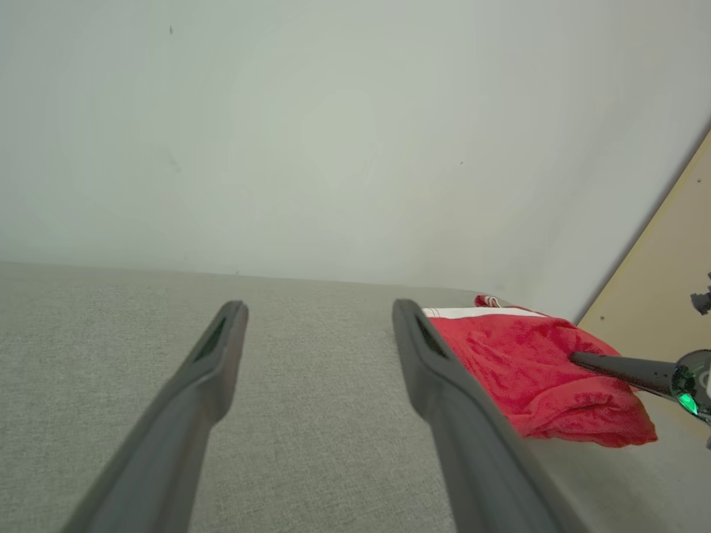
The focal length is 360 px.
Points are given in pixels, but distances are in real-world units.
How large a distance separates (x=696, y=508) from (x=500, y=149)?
64.6 cm

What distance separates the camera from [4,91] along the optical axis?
35.7 centimetres

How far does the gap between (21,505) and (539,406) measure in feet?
1.049

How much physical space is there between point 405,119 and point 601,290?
1.093m

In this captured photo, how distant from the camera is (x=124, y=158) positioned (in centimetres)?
45.6

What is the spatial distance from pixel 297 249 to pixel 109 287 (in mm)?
392

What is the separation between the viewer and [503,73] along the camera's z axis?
0.706 meters

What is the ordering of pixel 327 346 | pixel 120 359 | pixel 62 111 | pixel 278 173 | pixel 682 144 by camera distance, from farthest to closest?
pixel 682 144
pixel 278 173
pixel 62 111
pixel 327 346
pixel 120 359

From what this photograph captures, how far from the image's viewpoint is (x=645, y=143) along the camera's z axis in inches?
40.91

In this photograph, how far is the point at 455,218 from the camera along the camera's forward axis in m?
0.836

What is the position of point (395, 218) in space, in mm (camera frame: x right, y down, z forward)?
(78, -98, 750)

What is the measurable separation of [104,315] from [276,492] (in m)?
0.189

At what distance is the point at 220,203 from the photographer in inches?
21.90

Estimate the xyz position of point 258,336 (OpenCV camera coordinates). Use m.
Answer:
(-0.084, 0.061, 0.307)

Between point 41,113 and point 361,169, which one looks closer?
point 41,113

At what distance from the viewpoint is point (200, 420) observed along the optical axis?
6.8 cm

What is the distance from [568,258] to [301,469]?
114.6 cm

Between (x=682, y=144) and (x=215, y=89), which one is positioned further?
(x=682, y=144)

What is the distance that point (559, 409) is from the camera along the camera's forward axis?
28.0 cm

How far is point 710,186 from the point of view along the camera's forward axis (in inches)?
42.57

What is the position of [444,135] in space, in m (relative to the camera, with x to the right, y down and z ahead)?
(0.165, -0.248, 0.709)

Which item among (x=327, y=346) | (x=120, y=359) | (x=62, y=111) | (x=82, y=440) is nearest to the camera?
(x=82, y=440)
